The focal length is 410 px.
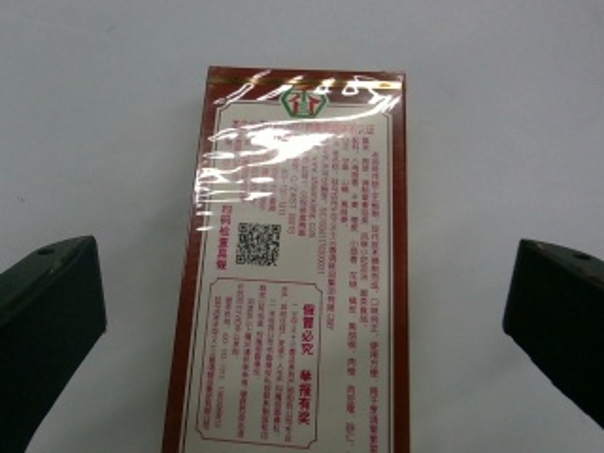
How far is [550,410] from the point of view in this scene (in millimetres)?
126

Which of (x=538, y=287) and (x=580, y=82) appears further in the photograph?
(x=580, y=82)

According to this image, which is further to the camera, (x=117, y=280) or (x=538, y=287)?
(x=117, y=280)

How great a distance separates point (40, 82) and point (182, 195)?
7.4 centimetres

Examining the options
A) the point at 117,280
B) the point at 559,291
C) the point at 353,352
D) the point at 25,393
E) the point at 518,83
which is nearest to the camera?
the point at 25,393

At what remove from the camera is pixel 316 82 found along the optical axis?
124 millimetres

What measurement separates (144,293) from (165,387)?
0.099 ft

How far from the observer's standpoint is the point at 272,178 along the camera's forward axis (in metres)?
0.12

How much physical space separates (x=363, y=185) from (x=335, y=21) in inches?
3.07

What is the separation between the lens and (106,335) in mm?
126

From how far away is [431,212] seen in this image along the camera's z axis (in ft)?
0.46

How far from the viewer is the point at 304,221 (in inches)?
4.38

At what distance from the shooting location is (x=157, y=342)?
12.6 cm

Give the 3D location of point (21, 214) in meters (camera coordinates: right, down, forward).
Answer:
(-0.098, -0.004, 0.134)

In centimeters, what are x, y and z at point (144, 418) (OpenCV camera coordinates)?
(-4.8, 5.9, 12.1)

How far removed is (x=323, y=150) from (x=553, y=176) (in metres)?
0.08

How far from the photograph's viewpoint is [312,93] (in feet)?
0.40
